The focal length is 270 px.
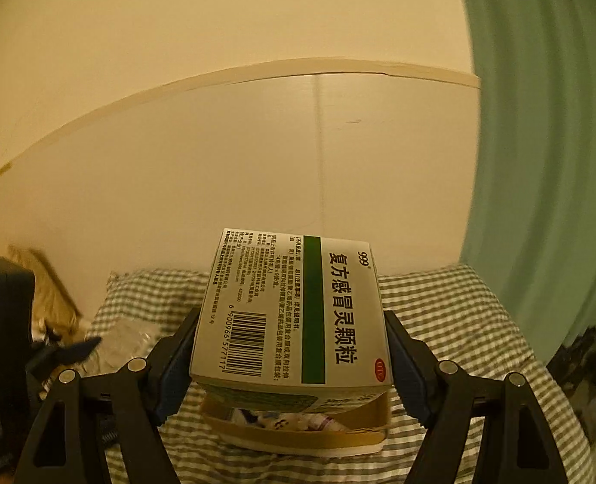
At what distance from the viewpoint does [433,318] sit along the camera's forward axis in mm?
421

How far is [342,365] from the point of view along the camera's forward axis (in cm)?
8.6

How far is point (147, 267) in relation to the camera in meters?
0.574

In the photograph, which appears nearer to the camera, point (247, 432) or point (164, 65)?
point (247, 432)

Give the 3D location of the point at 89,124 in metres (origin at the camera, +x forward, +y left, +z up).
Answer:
(0.407, 0.461, 0.260)

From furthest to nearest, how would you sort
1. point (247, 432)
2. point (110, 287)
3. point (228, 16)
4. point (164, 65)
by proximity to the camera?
point (110, 287) → point (164, 65) → point (228, 16) → point (247, 432)

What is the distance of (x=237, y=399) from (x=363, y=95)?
459 mm

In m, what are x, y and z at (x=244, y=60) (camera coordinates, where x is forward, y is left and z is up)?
(0.374, 0.092, 0.313)

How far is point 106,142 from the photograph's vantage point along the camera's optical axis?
0.430 m

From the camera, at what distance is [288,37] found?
0.354 meters

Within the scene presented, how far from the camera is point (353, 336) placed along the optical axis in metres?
0.094

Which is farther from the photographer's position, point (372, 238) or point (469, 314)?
point (372, 238)

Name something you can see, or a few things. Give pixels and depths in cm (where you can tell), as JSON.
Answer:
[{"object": "green curtain", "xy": [551, 168]}, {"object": "open cardboard box", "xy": [293, 435], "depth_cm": 21.9}]

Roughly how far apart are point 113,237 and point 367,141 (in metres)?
0.613

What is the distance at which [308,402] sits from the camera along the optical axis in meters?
0.093

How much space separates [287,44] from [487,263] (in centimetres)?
71.1

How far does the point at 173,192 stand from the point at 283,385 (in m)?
0.498

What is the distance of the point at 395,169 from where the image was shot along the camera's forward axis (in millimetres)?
457
